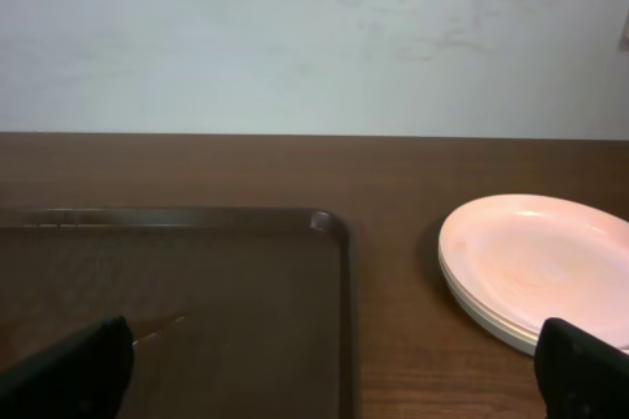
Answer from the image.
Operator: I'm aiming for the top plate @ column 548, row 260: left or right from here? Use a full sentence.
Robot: Compared with the jaws, the top plate @ column 548, row 260 is off to the right.
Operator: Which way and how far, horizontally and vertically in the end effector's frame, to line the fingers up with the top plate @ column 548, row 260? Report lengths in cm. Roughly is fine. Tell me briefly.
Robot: It's 19 cm to the right and 14 cm down.
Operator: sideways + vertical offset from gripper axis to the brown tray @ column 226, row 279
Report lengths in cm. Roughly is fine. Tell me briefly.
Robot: You'd move 9 cm to the left and 15 cm down.
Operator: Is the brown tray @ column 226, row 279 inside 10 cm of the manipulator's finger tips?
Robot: No.
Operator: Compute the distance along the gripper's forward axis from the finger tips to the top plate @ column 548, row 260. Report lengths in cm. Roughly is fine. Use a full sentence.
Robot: In the gripper's forward direction, the gap from the tips to the top plate @ column 548, row 260 measures 23 cm.
